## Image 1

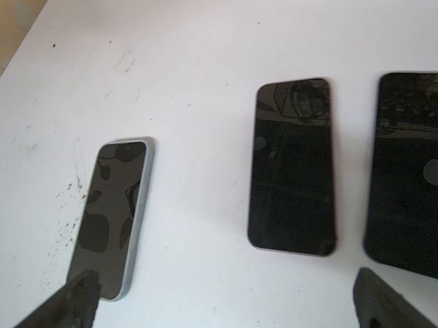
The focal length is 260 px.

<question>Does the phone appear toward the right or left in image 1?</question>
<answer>right</answer>
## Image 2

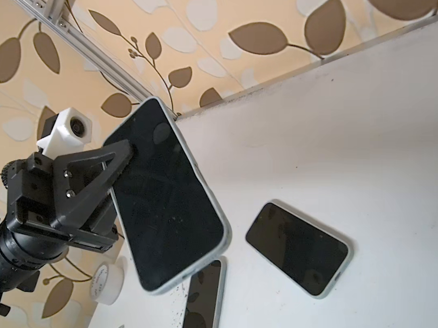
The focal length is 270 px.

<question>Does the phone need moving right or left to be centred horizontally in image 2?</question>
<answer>left</answer>
